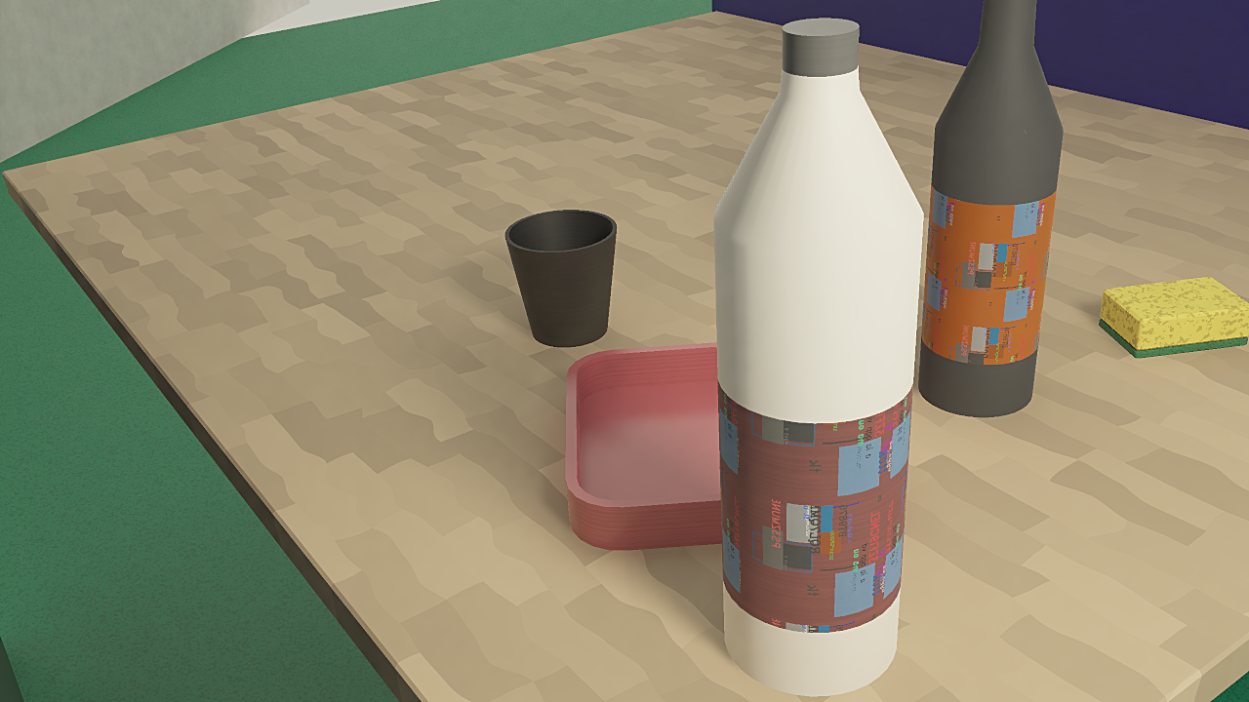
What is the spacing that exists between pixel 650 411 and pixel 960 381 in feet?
0.679

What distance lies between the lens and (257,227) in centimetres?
117.8

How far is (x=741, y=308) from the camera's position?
49.6cm

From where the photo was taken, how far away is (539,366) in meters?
0.888

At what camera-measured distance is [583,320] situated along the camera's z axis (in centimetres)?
90.0

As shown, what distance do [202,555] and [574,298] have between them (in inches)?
44.09

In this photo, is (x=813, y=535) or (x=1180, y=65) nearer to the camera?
(x=813, y=535)

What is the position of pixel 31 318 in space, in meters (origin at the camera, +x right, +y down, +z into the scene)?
(-1.278, -0.070, 2.561)

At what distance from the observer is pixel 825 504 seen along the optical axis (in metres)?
0.521

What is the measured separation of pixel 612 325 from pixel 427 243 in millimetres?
260

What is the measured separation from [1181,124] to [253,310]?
98.3 cm

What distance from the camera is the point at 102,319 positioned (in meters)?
2.535

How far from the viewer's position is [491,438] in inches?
31.56

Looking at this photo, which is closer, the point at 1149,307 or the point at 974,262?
the point at 974,262

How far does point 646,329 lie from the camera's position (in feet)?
3.056

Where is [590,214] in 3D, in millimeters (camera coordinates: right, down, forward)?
(-26, -107, 927)

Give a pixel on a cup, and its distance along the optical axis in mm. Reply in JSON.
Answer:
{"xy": [564, 278], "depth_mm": 874}

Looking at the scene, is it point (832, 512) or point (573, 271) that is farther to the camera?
point (573, 271)
